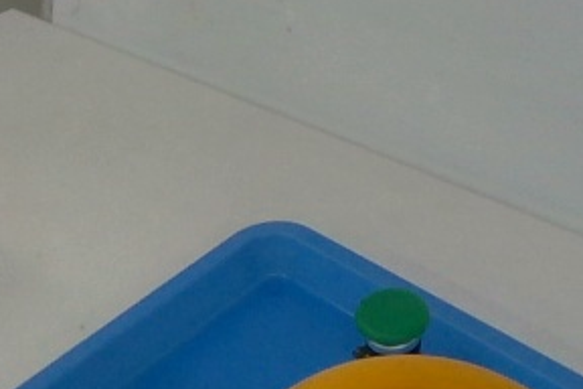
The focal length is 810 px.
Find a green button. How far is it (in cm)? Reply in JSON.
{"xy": [393, 319], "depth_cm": 40.5}
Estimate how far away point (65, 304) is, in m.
0.558
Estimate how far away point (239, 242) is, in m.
0.533
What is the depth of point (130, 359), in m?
0.488
